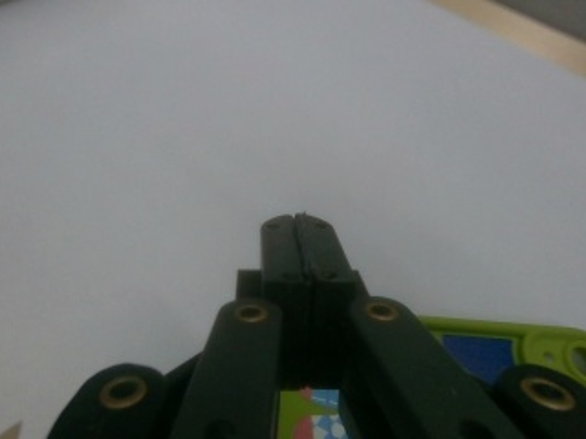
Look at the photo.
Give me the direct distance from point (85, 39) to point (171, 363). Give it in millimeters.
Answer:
About 226 mm.
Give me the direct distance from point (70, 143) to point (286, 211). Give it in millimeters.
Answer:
About 124 mm.
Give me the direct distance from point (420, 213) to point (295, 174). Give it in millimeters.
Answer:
About 69 mm.
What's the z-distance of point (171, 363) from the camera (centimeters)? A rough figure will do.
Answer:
About 16 cm.
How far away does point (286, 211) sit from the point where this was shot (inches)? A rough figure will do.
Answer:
About 8 in.
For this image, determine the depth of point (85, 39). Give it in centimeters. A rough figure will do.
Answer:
About 26 cm.
